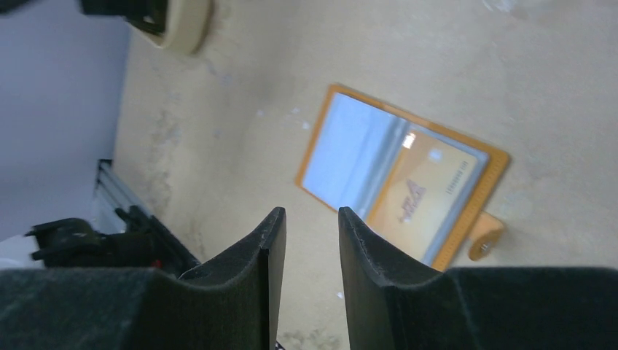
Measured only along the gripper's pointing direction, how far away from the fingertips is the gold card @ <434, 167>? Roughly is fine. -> About 7 cm, forward only.
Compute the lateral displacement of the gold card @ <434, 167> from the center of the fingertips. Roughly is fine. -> Maybe 9 cm right.
